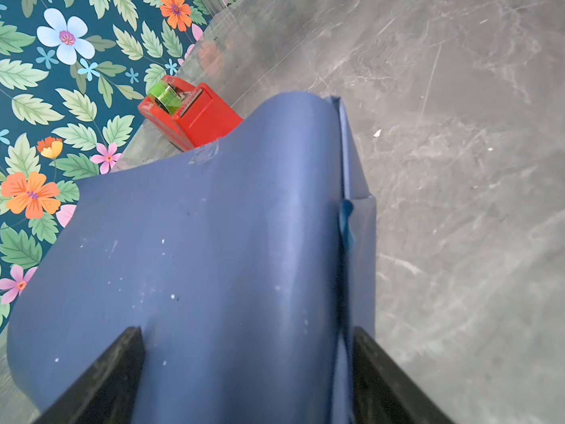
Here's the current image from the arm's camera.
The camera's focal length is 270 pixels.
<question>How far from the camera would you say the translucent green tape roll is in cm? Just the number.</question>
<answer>30.2</answer>
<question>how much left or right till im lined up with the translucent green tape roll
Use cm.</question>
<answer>left by 9.1</answer>
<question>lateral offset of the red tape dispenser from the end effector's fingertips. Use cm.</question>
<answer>left by 5.3</answer>
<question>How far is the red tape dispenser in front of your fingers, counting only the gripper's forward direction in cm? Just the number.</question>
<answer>19.1</answer>
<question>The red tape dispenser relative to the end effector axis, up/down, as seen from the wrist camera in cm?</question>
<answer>up by 3.7</answer>
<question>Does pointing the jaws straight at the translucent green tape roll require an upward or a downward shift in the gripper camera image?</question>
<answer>up</answer>
